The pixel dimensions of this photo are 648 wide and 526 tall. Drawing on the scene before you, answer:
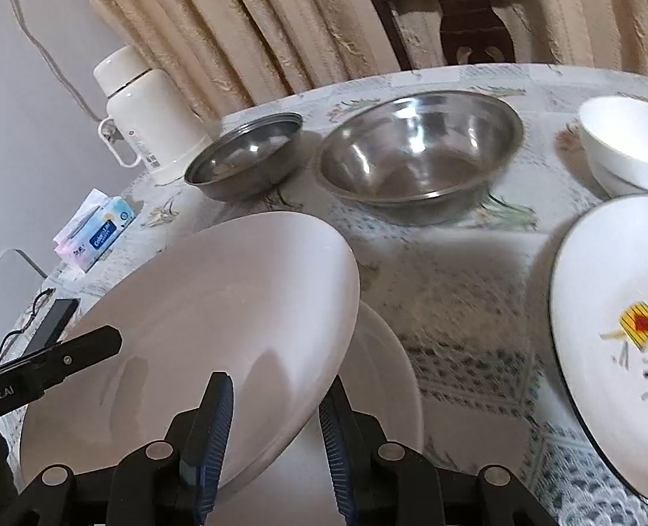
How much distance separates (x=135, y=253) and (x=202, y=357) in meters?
0.30

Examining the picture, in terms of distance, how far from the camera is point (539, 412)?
0.13m

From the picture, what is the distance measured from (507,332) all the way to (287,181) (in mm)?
277

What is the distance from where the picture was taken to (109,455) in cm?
13.8

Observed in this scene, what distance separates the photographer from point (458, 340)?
0.580 ft

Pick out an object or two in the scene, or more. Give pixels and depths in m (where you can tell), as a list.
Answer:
- plain white plate (218, 300): 0.187 m
- small white bowl (644, 144)

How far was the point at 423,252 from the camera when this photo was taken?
0.23m

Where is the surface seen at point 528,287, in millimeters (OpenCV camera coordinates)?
(119, 11, 182)

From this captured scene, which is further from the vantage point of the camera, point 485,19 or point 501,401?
point 485,19

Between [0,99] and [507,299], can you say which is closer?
[507,299]

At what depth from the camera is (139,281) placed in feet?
0.67

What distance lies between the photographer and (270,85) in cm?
85.3

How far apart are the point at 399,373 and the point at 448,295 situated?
7.6 cm

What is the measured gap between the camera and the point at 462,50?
0.62 m

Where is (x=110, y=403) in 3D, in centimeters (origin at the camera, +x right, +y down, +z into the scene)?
(-12.0, 7.9, 16.5)

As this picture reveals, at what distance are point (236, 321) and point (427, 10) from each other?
2.580ft

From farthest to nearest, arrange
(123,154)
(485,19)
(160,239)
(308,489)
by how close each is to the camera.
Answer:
(123,154), (485,19), (160,239), (308,489)

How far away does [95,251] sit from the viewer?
0.45 metres
